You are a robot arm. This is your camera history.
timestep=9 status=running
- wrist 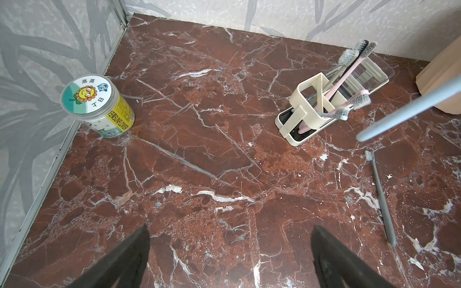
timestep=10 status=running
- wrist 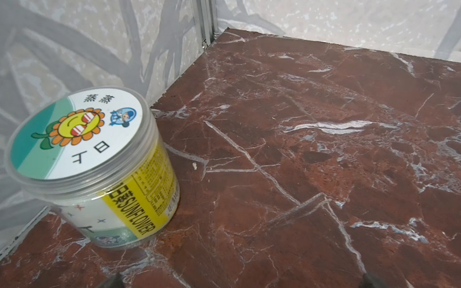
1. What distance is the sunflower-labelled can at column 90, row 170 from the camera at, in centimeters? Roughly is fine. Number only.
13
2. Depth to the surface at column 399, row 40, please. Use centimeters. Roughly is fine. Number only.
36
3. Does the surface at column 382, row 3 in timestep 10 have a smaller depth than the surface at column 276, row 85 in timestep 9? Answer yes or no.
Yes.
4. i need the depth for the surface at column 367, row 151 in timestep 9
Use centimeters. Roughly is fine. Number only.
39
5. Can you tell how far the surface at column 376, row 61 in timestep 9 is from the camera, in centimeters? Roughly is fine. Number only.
52
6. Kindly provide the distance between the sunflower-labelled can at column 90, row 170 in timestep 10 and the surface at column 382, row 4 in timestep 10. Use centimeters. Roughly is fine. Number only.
42
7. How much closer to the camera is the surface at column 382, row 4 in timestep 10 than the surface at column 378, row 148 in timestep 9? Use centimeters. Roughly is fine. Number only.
6
